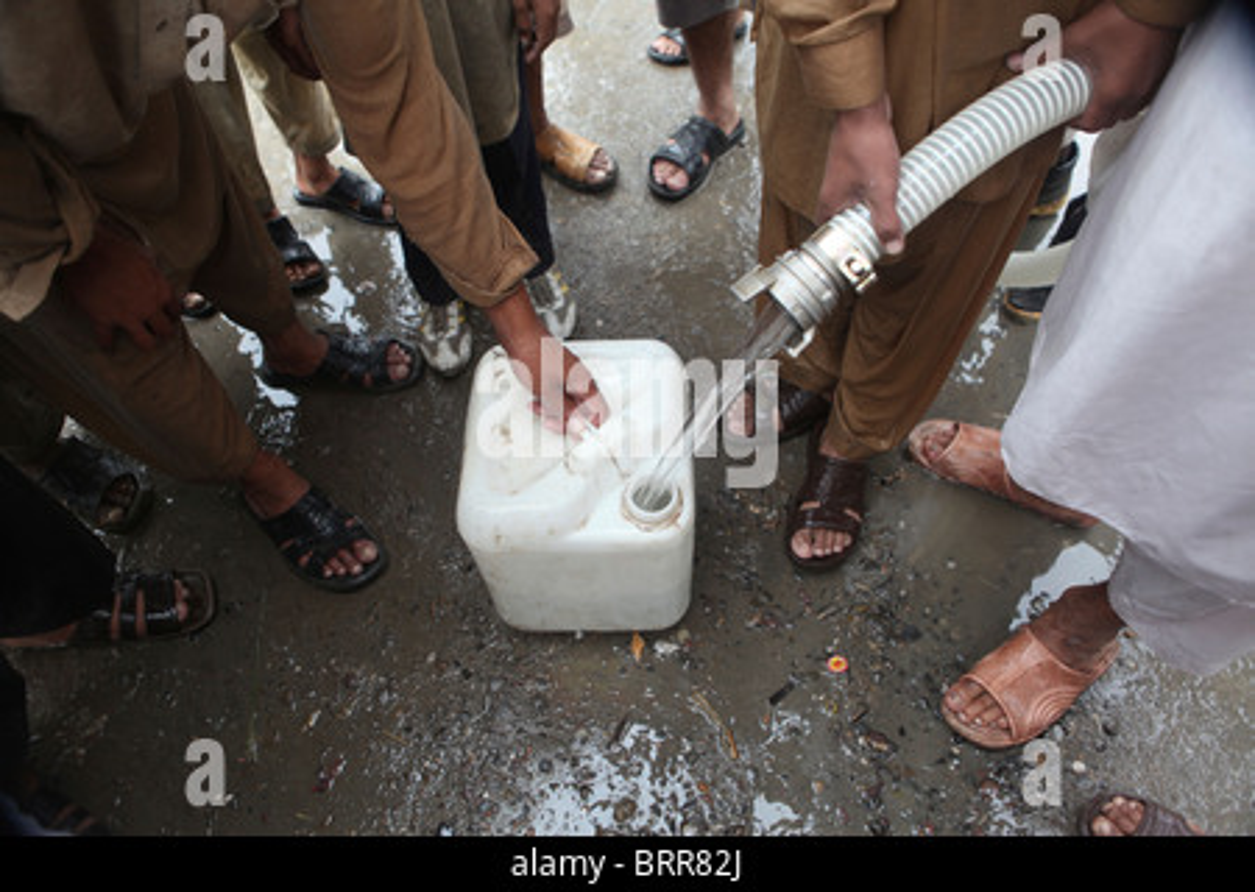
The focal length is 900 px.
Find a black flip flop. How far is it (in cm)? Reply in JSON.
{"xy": [350, 366], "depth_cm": 148.8}
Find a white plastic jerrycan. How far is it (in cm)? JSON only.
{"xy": [581, 497], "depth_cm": 98.7}
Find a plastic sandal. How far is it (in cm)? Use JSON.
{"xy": [322, 542], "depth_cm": 131.9}
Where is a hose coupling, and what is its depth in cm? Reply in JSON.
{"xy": [812, 277], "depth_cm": 83.6}
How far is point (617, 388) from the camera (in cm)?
104.4
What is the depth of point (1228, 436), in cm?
77.7
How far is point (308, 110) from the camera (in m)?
1.54
